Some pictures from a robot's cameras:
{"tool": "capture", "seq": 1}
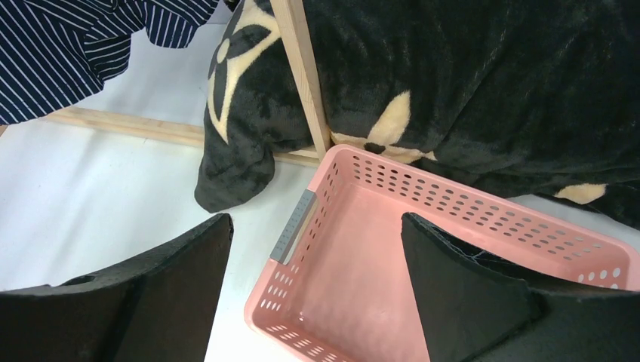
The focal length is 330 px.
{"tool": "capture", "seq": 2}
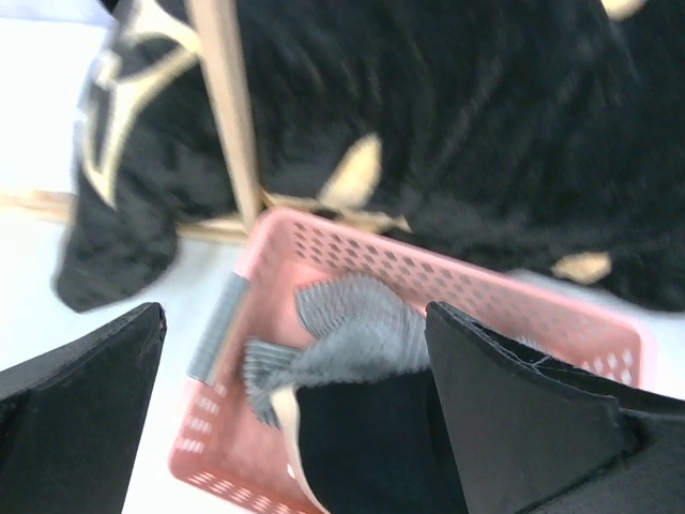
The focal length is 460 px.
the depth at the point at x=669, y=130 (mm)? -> Approx. 303 millimetres
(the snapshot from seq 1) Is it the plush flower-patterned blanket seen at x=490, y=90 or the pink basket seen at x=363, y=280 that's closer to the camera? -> The plush flower-patterned blanket
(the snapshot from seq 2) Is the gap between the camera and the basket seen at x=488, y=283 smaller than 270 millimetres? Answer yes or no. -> No
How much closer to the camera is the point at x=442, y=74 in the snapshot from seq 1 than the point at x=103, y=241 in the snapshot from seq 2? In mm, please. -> 49 millimetres
